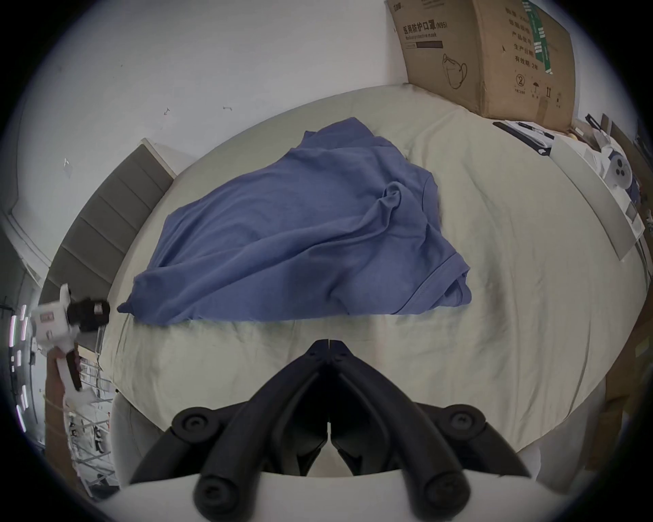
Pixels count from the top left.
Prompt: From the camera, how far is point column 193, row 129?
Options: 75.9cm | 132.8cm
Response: 75.9cm

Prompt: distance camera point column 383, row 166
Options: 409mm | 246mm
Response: 246mm

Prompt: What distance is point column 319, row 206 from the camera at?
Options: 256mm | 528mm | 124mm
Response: 256mm

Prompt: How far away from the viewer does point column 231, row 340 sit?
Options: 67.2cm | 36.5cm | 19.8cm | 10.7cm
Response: 19.8cm

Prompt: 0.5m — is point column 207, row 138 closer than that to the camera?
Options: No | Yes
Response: No

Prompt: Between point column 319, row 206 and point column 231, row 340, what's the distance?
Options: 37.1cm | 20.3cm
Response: 20.3cm

